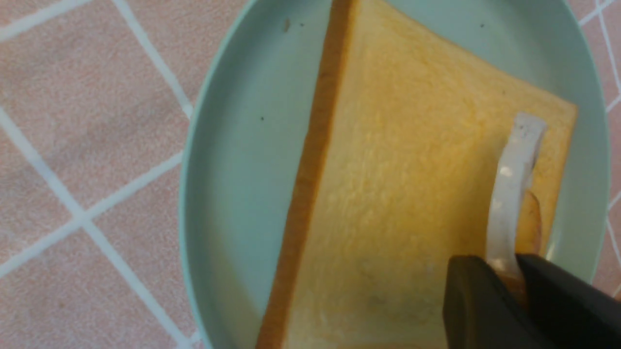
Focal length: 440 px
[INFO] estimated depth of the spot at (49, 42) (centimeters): 12
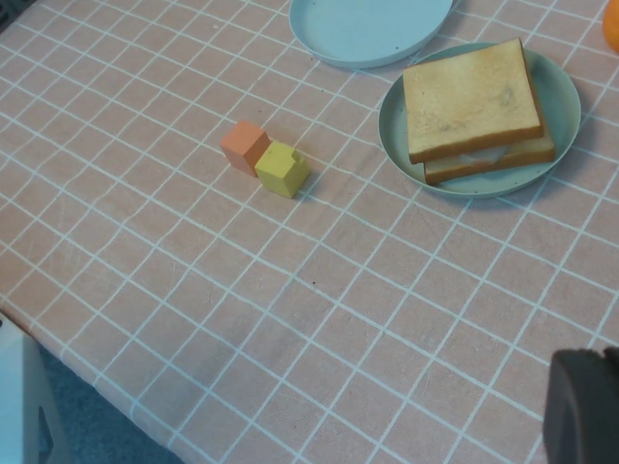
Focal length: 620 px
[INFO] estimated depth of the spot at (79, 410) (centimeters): 139
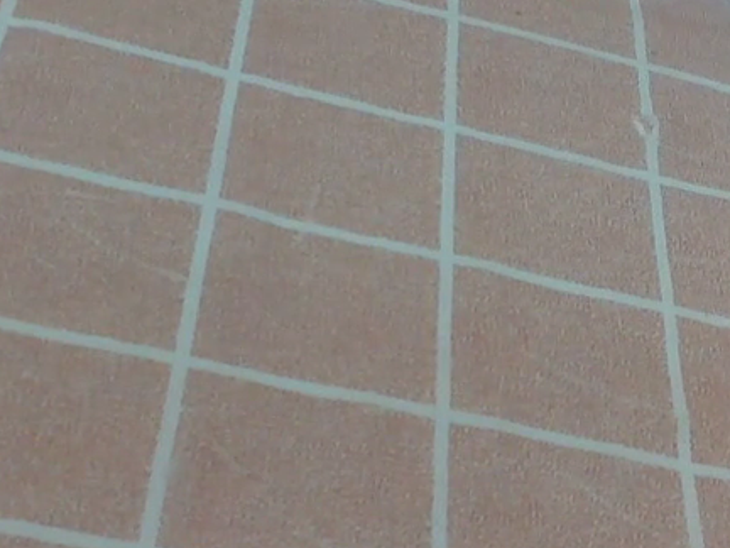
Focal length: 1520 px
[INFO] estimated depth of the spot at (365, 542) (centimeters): 27
